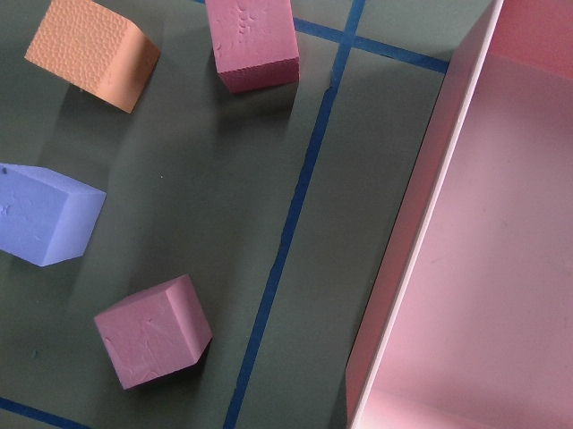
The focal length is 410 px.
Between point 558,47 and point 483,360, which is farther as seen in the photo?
point 483,360

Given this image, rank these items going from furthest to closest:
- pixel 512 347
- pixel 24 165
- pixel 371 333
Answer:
1. pixel 512 347
2. pixel 24 165
3. pixel 371 333

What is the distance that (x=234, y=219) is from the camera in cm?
35.7

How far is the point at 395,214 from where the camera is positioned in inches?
13.84

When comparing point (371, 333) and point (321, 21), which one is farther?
point (321, 21)

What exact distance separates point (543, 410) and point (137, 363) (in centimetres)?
33.7

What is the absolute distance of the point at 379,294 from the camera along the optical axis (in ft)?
1.040

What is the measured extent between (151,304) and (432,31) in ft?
1.027

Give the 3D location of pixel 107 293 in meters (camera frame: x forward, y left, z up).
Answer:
(0.365, 0.158, -0.071)

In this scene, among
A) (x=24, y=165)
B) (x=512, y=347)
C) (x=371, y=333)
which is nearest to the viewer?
(x=371, y=333)

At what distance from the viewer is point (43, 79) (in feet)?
1.177

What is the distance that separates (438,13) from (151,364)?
0.360 m

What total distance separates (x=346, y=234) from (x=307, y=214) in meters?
0.038

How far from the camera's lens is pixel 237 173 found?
35.5 cm

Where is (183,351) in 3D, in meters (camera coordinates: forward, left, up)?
(0.305, 0.077, -0.102)

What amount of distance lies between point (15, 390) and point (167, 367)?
0.579 feet

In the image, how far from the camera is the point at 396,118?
348 millimetres

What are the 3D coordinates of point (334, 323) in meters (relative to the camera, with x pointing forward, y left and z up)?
(0.357, -0.040, -0.095)

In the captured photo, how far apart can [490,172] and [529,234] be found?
0.062 meters

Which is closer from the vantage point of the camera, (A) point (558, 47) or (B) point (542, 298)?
(A) point (558, 47)

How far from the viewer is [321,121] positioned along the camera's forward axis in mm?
351

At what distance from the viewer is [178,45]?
35.3 cm

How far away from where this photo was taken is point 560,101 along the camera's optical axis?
341 mm
